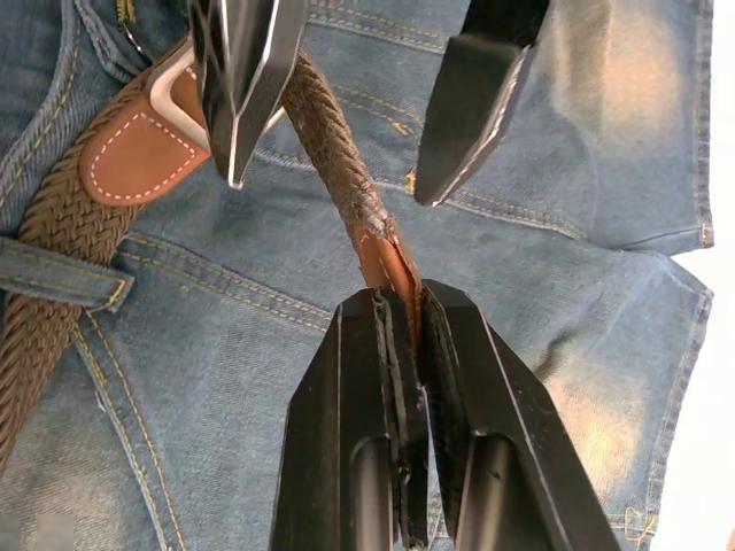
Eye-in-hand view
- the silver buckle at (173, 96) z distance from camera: 15.2 centimetres
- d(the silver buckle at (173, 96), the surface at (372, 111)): 11.0 centimetres
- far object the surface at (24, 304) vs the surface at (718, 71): the surface at (718, 71)
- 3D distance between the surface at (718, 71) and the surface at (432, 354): 49.7 centimetres
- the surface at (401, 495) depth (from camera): 6.6 centimetres
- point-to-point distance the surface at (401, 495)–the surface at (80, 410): 15.8 centimetres
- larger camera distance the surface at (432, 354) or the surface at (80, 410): the surface at (80, 410)
